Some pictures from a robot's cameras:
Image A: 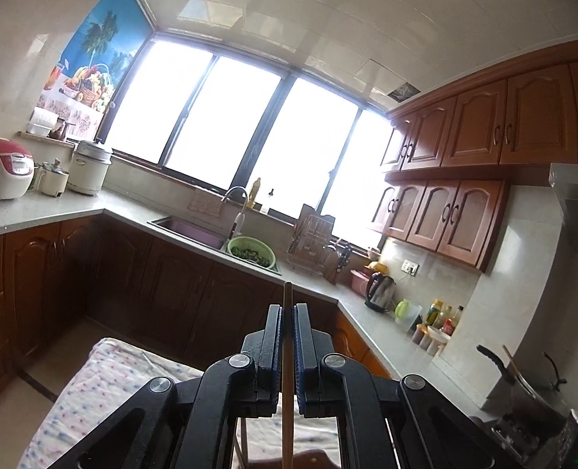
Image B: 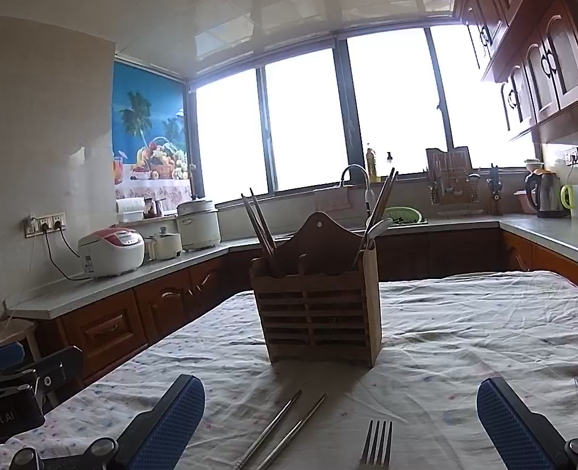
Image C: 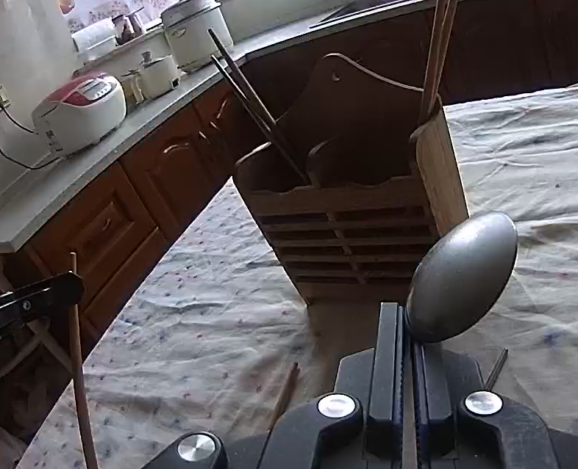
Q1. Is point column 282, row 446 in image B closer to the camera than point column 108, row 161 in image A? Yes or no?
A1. yes

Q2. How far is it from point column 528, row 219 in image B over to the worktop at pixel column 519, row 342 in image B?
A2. 1.2 m

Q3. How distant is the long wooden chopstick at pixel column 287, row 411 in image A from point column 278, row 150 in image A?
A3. 2.1 m

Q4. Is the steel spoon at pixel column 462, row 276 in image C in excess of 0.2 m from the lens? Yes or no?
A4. no

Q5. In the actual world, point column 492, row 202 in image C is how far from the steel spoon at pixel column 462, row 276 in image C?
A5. 0.3 m

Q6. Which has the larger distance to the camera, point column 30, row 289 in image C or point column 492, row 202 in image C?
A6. point column 492, row 202 in image C

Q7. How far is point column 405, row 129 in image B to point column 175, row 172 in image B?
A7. 1.8 m

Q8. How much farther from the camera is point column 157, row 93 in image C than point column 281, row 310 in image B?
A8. 1.2 m

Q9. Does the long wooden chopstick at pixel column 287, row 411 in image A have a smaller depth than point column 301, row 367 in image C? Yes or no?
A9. yes

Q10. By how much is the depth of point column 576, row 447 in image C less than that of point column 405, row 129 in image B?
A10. 2.1 m

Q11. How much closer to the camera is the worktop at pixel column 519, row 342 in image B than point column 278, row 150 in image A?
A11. 1.7 m

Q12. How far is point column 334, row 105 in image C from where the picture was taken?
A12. 0.3 m

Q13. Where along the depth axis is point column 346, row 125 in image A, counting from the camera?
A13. 2.1 m

